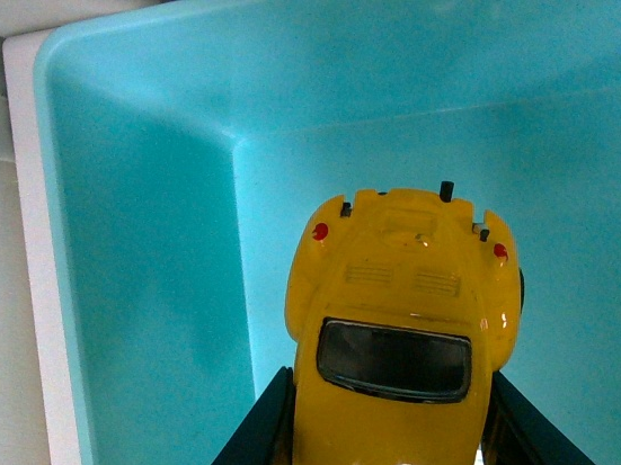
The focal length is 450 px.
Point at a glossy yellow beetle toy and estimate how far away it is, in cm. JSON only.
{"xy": [406, 298], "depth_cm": 7.6}
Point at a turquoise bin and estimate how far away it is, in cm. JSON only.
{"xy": [203, 123], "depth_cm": 19.3}
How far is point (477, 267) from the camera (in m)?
0.079
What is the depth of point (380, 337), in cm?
7.6
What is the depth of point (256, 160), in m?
0.221
